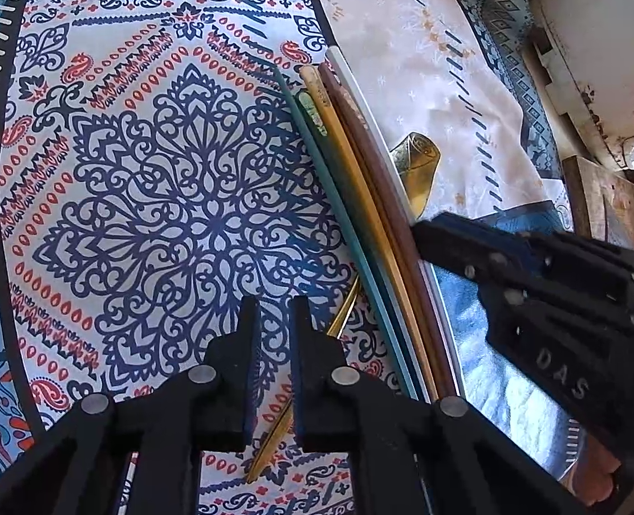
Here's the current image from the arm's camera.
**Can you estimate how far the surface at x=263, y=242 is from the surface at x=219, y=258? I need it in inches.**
0.8 inches

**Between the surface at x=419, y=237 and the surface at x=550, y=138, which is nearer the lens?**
the surface at x=419, y=237

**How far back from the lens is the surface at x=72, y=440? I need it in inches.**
2.0 inches

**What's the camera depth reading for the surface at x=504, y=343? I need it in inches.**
3.8 inches

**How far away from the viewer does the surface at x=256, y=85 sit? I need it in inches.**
5.7 inches

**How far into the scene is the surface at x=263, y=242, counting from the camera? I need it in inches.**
5.6 inches

